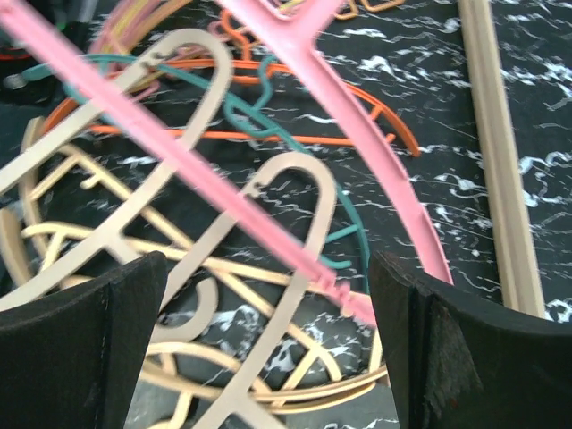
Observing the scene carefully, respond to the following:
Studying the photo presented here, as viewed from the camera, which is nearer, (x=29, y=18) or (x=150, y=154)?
(x=29, y=18)

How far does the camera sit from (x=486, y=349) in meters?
0.065

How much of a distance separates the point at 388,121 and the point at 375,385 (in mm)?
288

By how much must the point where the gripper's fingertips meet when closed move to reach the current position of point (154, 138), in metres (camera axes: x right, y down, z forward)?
(-0.079, -0.069, 0.081)

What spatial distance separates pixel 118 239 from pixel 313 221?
18.6cm

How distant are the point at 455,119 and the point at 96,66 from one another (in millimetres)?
412

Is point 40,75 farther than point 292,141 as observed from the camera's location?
Yes

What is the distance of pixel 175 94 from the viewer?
1.331 ft

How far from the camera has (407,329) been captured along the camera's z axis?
0.347 ft

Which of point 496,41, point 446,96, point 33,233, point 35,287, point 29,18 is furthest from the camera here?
point 496,41

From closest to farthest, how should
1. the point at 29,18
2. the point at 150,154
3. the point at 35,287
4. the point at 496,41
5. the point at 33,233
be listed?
1. the point at 29,18
2. the point at 35,287
3. the point at 33,233
4. the point at 150,154
5. the point at 496,41

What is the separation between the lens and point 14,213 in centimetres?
33.5

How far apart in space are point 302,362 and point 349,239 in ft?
0.421

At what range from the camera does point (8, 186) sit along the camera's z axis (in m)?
0.307

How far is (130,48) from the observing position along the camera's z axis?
0.415 m

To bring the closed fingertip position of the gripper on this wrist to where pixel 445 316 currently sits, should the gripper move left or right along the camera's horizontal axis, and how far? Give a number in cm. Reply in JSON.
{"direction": "right", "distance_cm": 4.5}

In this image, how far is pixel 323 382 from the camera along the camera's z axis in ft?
1.040

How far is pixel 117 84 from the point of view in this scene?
0.337 meters

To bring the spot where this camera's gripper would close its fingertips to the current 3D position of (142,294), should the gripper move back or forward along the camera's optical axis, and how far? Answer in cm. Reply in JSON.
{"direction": "back", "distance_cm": 2.6}

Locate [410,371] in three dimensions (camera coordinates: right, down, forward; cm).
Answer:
(3.7, 4.5, 10.3)

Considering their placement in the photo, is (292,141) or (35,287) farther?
(292,141)

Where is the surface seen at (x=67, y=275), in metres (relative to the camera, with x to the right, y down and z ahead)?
(-0.190, 0.050, 0.302)

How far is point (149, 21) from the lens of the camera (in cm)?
42.5

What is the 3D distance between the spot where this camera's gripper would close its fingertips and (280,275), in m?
0.177

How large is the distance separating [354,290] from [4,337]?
0.313 m

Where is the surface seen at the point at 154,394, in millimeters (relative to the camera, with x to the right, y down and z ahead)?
(-114, 152, 300)

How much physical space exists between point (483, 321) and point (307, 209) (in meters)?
0.303
